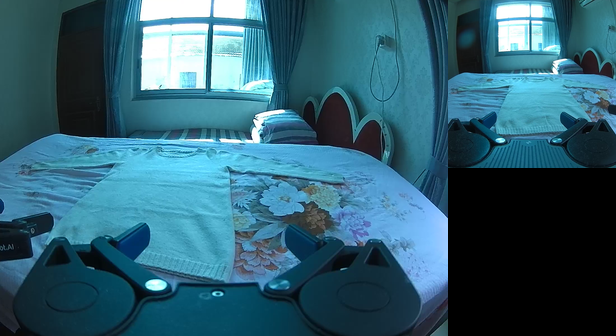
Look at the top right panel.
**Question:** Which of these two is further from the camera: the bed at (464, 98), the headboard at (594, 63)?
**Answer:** The headboard lies farther out.

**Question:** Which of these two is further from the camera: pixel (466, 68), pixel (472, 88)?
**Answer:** Pixel (466, 68) lies farther out.

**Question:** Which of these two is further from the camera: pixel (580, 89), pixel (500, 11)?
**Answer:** Pixel (500, 11) lies farther out.

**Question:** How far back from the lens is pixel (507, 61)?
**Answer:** About 2.26 meters from the camera.

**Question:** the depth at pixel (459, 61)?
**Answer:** Around 2.12 meters.

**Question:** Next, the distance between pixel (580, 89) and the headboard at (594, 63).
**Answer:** They're about 1.27 meters apart.

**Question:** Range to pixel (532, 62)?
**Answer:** The camera is 2.33 meters from pixel (532, 62).

